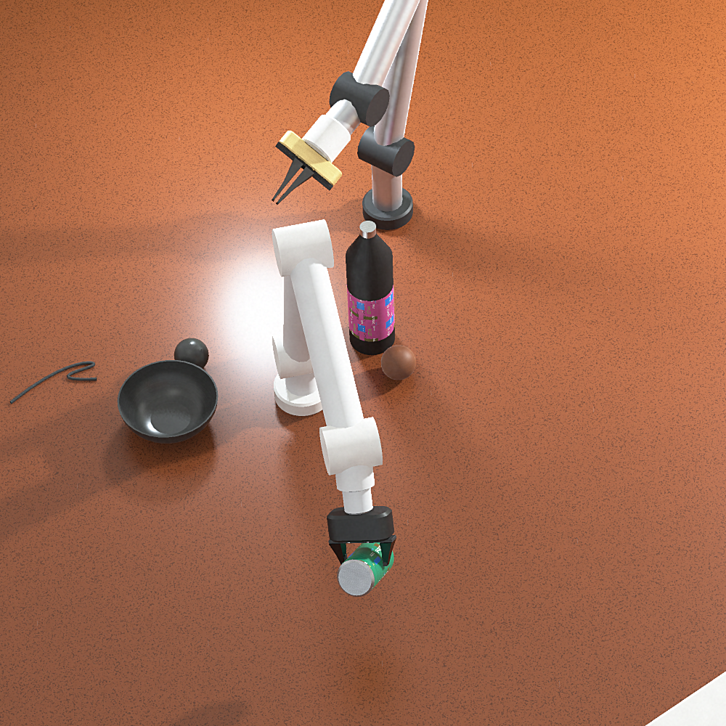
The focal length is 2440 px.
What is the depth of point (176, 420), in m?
4.596
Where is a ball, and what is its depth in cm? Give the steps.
Position in the image: (398, 362)
Opposite edges: (386, 350), (410, 374)
Size in the image = √((410 − 386)² + (374 − 350)²) = 34 px
Physical size ≈ 6.4 cm
Depth = focal length × physical size / size in the image = 2440 × 6.4 / 34 = 459.3 cm
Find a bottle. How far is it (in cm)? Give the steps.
Position in the image: (370, 292)
Opposite edges: (347, 288), (393, 287)
Size in the image = √((393 − 347)² + (288 − 287)²) = 46 px
Physical size ≈ 8.6 cm
Depth = focal length × physical size / size in the image = 2440 × 8.6 / 46 = 456.2 cm
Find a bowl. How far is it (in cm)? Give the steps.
Position in the image: (168, 401)
Opposite edges: (117, 401), (217, 401)
Size in the image = 217 − 117 = 100 px
Physical size ≈ 18.6 cm
Depth = focal length × physical size / size in the image = 2440 × 18.6 / 100 = 453.8 cm
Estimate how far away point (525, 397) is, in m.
4.614
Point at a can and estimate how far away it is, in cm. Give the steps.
Position in the image: (363, 570)
Opposite edges: (350, 555), (379, 580)
Size in the image = √((379 − 350)² + (580 − 555)²) = 38 px
Physical size ≈ 6.4 cm
Depth = focal length × physical size / size in the image = 2440 × 6.4 / 38 = 410.9 cm
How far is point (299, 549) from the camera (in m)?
4.398
